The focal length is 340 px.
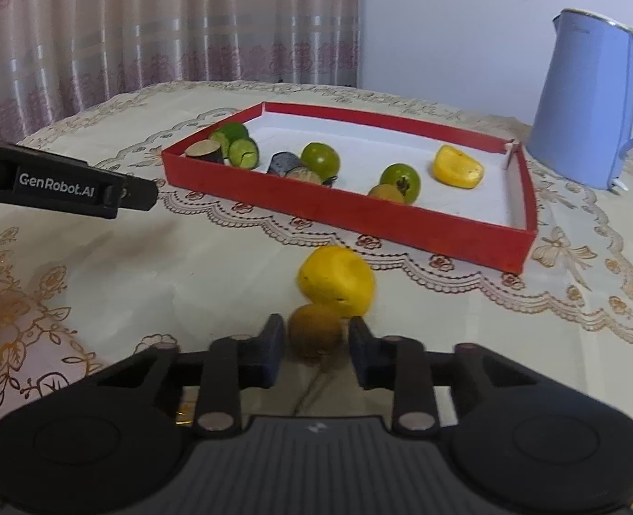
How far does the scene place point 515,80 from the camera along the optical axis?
0.89 meters

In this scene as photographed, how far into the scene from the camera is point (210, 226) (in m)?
0.25

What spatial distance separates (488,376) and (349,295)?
0.10 metres

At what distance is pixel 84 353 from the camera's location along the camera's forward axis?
5.80 inches

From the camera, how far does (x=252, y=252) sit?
0.737 ft

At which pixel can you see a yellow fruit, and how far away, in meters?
[335, 281], 0.175 meters

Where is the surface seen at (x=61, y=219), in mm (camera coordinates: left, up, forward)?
(238, 32, 254)

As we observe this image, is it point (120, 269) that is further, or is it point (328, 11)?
point (328, 11)

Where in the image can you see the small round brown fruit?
(316, 332)

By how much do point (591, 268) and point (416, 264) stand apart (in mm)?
156

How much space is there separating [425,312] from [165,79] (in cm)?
104.0

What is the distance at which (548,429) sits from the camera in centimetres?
4.7

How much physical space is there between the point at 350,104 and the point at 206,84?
38.3cm

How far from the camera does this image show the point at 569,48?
11.12 inches

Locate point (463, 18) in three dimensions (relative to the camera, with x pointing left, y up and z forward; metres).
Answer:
(-0.506, 0.808, 0.883)

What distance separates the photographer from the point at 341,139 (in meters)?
0.38

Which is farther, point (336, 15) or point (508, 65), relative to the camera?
point (336, 15)

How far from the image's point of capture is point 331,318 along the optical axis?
0.464ft

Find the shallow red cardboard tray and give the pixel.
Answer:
[349,212]
